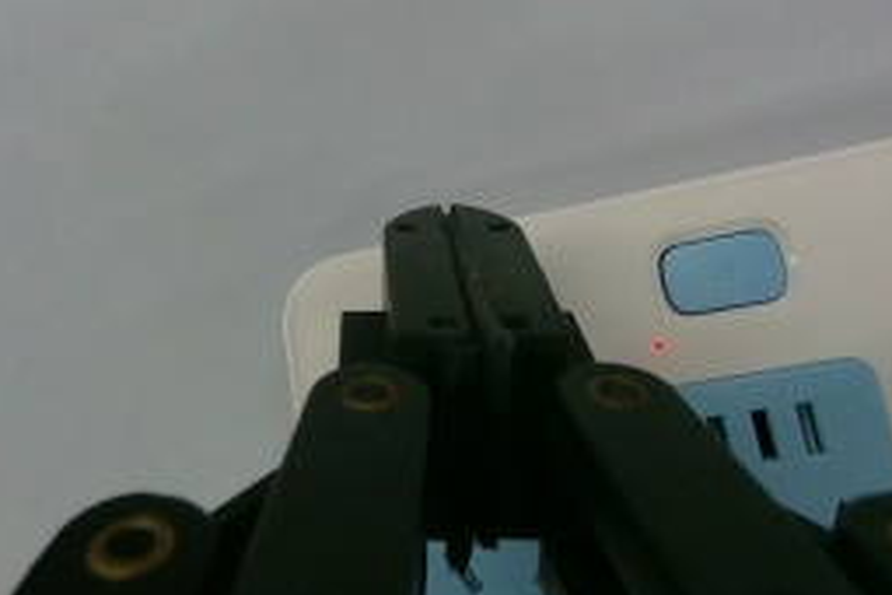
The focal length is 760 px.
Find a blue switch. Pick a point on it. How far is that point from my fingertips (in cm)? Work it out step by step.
Where the fingertips would meet: at (449, 268), depth ≈ 11.4 cm
Blue switch: at (722, 271), depth ≈ 11.9 cm
Forward = object depth − fingertip depth = 11.9 − 11.4 = 0.5 cm
Right of the fingertips ≈ 4.3 cm
Down from the fingertips ≈ 0.1 cm
Distance = √(forward² + right² + down²) = √(0.5² + 4.3² + 0.1²) = 4.3 cm
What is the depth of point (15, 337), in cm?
18.5
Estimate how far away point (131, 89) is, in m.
0.19
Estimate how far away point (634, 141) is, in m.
0.15
